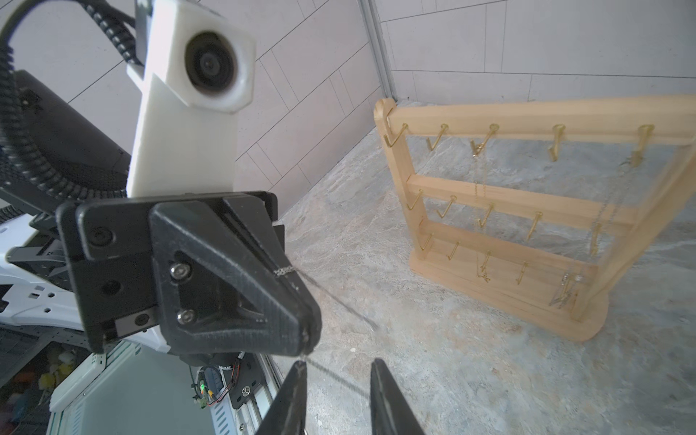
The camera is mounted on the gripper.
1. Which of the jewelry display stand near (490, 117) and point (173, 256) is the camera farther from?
The jewelry display stand near (490, 117).
